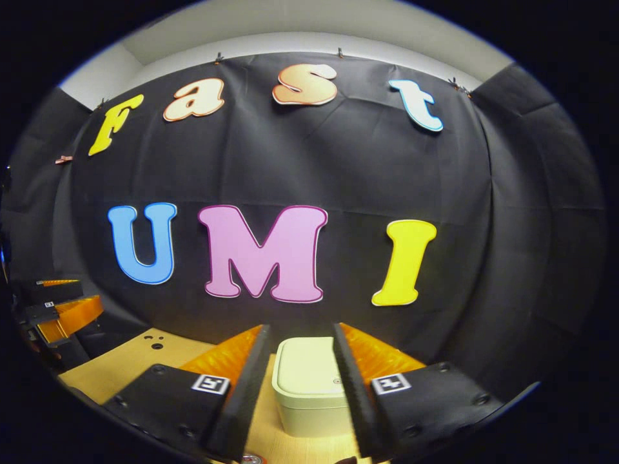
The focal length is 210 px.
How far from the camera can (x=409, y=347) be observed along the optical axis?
24.09 inches

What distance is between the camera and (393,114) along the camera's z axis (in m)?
0.482

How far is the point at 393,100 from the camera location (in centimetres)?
47.5

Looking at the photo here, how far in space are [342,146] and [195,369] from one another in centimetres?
55.8

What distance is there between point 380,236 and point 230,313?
1.699 feet

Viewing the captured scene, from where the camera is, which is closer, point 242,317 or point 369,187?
point 369,187

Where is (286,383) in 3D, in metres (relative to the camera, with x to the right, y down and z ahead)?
(-0.031, 0.257, 0.232)

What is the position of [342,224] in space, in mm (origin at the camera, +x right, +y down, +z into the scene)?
(83, -22, 523)

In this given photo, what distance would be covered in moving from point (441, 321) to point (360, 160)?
0.677m

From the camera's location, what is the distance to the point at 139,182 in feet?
1.557

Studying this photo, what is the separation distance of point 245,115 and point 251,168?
19.3 cm

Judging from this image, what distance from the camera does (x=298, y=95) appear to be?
0.476 metres

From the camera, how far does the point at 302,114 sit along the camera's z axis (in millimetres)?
483

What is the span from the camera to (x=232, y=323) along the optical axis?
23.31 inches

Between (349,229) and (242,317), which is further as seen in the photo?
(242,317)

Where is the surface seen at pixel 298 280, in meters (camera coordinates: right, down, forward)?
(-0.028, 0.145, 0.543)

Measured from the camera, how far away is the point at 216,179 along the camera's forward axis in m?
0.498

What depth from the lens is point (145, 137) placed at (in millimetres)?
451

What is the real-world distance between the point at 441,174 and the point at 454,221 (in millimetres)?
164

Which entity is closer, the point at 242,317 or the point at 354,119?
the point at 354,119

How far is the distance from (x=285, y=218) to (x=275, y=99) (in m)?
0.393
